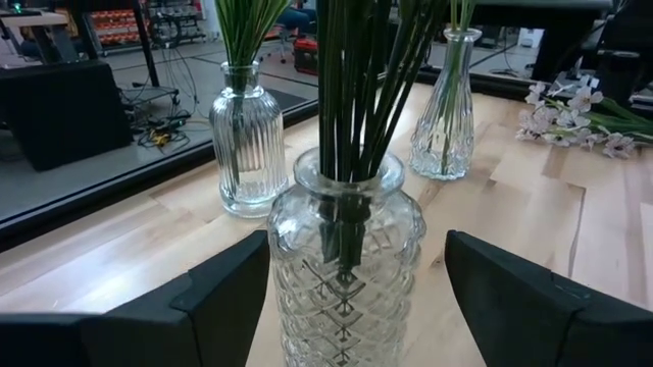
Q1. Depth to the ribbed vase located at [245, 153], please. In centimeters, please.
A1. 27.8

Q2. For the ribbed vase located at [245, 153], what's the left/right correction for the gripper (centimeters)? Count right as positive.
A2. -8.1

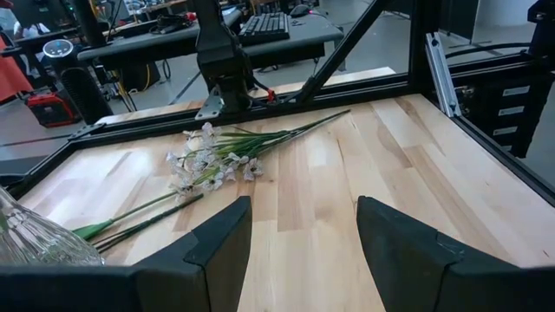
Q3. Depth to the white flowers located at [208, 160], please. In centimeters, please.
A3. 41.6

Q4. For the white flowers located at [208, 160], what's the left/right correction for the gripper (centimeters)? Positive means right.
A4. -11.7

